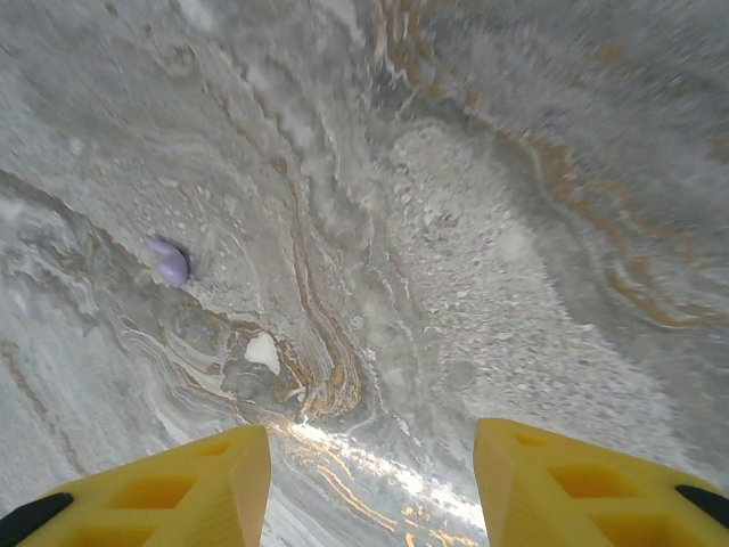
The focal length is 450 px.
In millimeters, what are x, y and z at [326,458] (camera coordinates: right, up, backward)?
(-19, -86, -207)

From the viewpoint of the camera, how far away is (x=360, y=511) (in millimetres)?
201

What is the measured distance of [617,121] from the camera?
0.506ft

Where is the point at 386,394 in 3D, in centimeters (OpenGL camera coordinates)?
(0.9, -5.3, -19.4)

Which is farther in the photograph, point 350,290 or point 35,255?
point 35,255

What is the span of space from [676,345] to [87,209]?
306 millimetres

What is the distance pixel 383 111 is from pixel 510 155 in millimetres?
57

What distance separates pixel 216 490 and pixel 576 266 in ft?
0.466

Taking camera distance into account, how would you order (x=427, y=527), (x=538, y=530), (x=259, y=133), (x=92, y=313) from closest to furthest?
1. (x=538, y=530)
2. (x=427, y=527)
3. (x=259, y=133)
4. (x=92, y=313)

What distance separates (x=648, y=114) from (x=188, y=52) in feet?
0.705

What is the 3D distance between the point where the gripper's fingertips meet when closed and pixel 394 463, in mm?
111

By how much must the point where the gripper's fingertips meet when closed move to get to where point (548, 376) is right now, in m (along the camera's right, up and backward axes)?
(0.068, -0.003, -0.074)

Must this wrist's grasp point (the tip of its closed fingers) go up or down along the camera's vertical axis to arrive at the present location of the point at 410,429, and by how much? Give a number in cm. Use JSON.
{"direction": "down", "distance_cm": 3.1}

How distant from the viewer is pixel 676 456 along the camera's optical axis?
0.151 metres

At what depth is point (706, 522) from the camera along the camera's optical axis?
0.054m

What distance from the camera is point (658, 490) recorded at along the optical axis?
6.1cm

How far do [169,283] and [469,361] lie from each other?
15.6 cm

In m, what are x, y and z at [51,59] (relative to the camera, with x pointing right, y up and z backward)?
(-0.197, 0.134, -0.276)

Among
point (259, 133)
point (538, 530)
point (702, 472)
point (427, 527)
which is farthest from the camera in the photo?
point (259, 133)

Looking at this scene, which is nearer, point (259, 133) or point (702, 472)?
point (702, 472)

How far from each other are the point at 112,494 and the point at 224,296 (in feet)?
0.549

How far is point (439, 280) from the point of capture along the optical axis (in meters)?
0.182

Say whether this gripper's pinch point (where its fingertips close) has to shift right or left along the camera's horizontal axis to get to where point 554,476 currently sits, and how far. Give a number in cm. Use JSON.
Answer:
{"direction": "right", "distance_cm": 2.8}

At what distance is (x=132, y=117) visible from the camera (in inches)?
9.81

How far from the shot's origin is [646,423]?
0.506 ft

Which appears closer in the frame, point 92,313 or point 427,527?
point 427,527

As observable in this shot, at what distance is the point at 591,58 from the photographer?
157 millimetres
